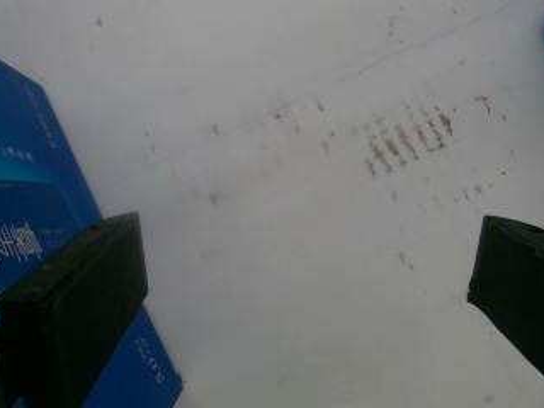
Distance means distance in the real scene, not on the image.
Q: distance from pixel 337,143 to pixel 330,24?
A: about 9.0 cm
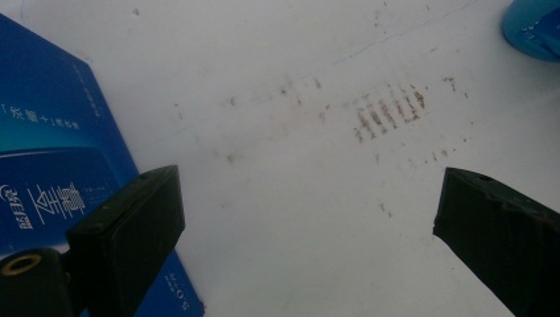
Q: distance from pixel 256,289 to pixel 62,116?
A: about 20.2 cm
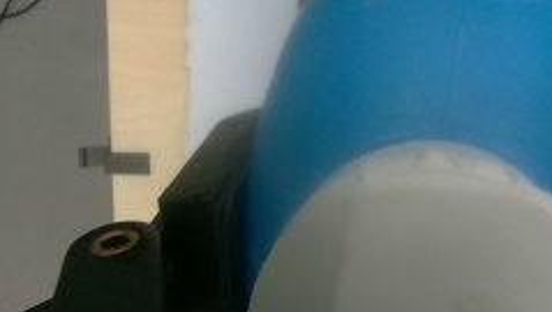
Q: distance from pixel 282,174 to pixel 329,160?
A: about 0.9 cm
